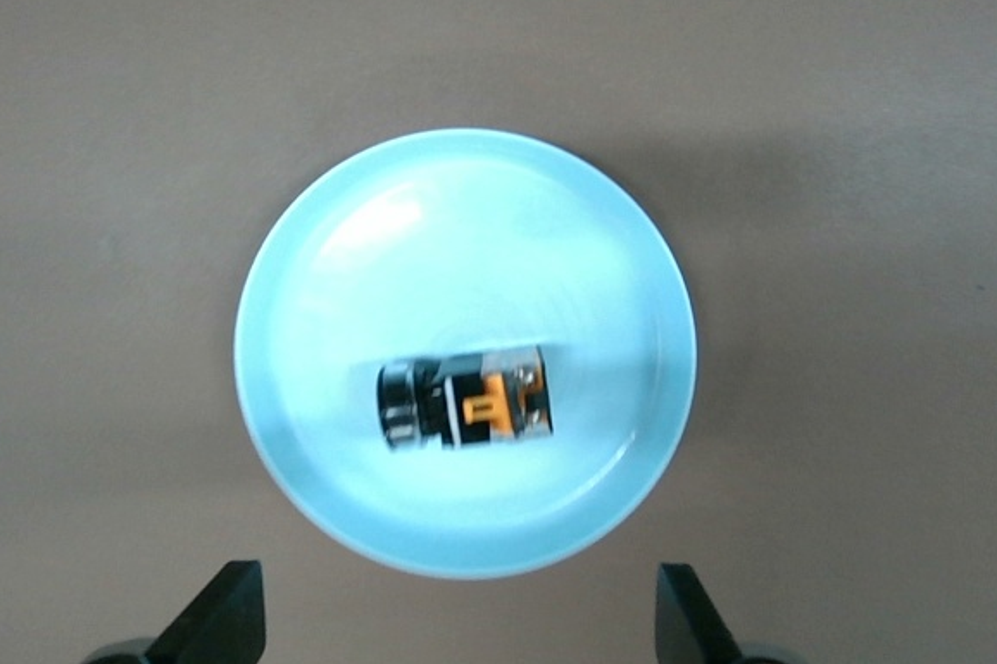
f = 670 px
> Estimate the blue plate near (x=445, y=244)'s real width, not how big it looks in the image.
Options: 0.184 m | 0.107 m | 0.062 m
0.184 m
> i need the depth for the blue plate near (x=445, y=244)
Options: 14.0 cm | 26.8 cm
26.8 cm
